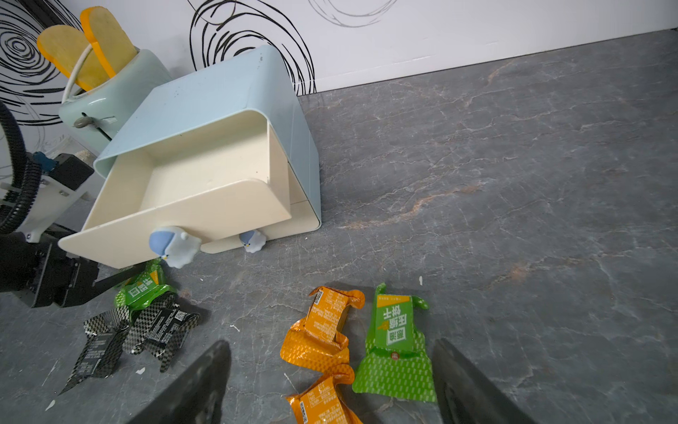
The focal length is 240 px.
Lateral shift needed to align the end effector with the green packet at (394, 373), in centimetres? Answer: right by 5
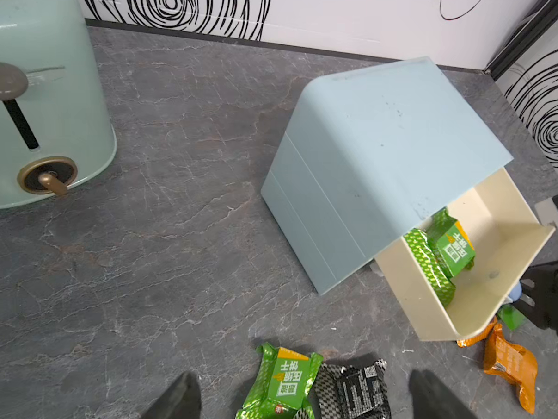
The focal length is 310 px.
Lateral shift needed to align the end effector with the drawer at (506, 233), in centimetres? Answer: right by 21
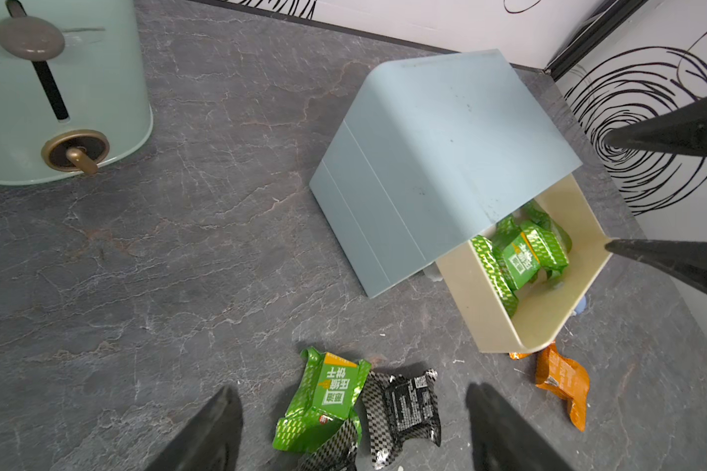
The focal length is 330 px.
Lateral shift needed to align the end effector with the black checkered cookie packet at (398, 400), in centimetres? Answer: right by 4
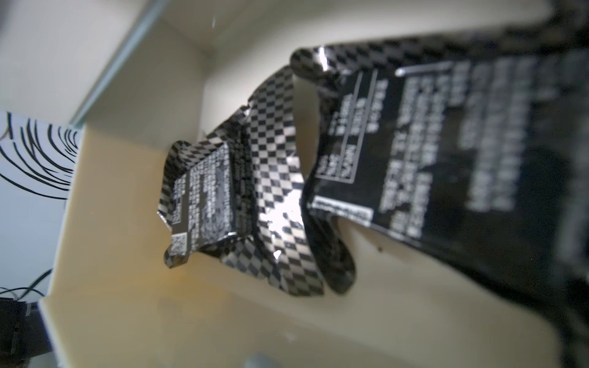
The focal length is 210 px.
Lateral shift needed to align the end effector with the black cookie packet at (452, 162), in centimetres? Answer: right by 3
